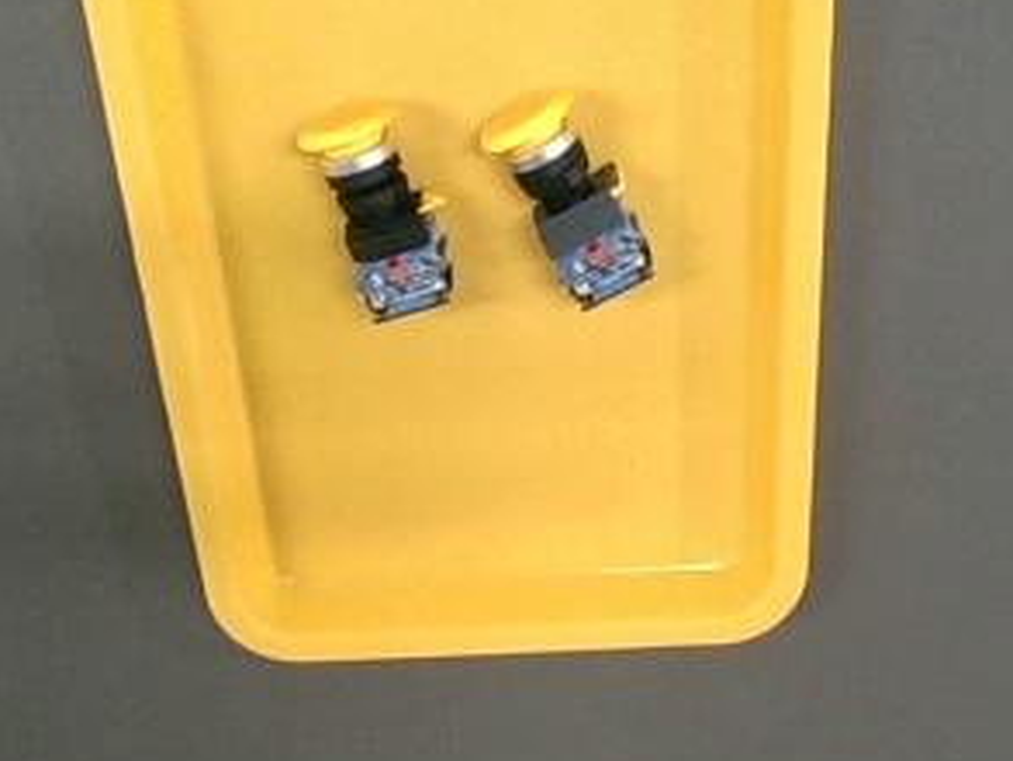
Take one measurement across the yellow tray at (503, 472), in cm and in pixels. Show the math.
Actual size ~ 26.4 cm
Edge pixels: (135, 256), (819, 225)
Size in pixels = sqrt((819 - 135)**2 + (256 - 225)**2) = 685 px
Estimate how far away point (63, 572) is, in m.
0.621
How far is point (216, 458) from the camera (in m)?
0.569
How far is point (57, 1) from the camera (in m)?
0.499
